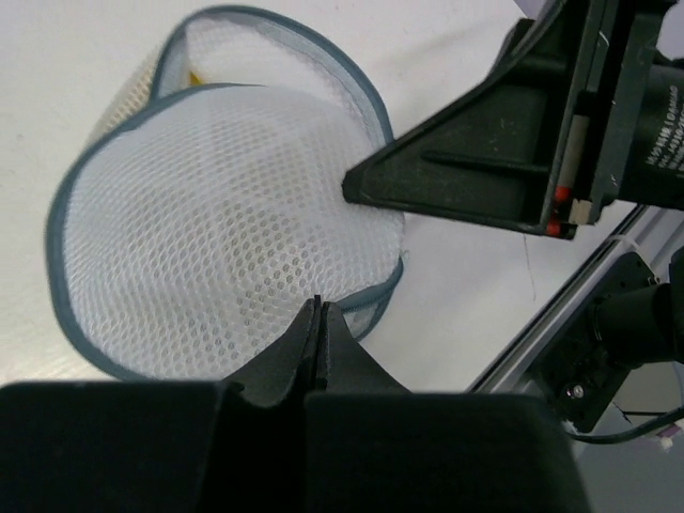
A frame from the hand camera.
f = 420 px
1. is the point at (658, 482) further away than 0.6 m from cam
No
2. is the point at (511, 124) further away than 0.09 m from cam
Yes
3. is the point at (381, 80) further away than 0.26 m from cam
Yes
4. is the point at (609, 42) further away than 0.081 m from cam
Yes
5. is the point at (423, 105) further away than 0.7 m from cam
No
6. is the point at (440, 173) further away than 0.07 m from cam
Yes
